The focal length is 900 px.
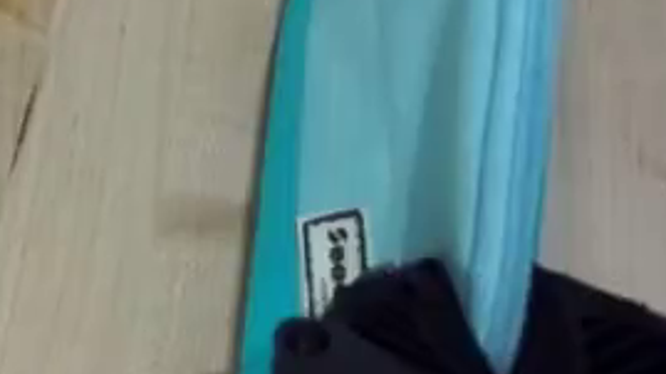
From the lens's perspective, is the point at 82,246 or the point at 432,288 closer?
the point at 432,288

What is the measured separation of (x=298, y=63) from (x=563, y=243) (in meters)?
0.104

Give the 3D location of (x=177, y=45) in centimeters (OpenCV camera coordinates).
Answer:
(-5.1, -4.6, 29.1)

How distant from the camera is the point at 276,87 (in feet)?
0.887

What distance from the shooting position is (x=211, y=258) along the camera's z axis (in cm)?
26.7

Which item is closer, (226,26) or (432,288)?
(432,288)

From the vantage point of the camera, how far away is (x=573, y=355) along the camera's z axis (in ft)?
0.553

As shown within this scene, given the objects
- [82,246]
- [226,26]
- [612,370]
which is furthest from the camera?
[226,26]

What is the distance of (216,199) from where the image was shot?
274mm

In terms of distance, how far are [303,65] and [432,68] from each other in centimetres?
6.5

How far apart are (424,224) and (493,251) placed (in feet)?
0.055

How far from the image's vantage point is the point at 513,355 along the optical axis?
0.175 m

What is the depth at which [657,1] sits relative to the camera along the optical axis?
13.33 inches

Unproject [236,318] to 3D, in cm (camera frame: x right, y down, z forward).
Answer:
(-2.8, 3.9, 26.2)

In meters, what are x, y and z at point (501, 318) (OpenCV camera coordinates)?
(0.032, 0.025, 0.176)

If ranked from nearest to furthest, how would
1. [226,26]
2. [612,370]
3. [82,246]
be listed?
[612,370] < [82,246] < [226,26]

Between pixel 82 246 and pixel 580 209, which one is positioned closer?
pixel 82 246

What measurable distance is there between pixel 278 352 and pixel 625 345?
65mm

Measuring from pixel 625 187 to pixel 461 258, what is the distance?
144mm

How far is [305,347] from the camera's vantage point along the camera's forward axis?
158mm

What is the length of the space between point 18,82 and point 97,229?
0.054 metres

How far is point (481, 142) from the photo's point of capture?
18.7 centimetres

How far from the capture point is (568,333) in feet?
0.565
